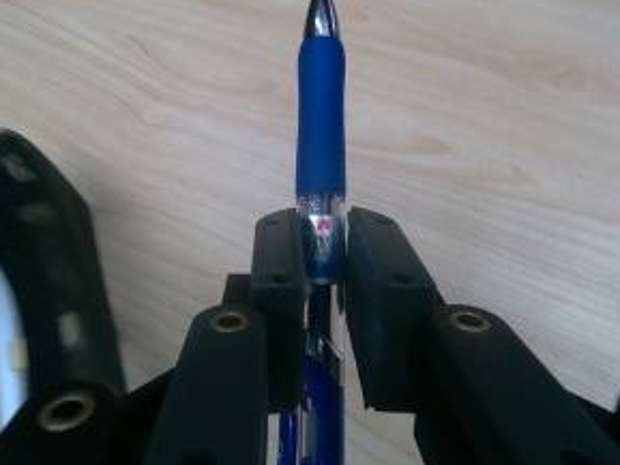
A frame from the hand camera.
Estimate depth: the blue pen at <320, 101>. Report lengths in meters.
=> About 0.114 m
What's the distance between the surface at <207, 393> and the blue pen at <320, 101>? Report lengths in meters.
=> About 0.079 m
Quick one: depth of the surface at <207, 393>? Report lengths in meters.
=> About 0.057 m
Range to the surface at <288, 185>? Report lengths in meters.
=> About 0.216 m
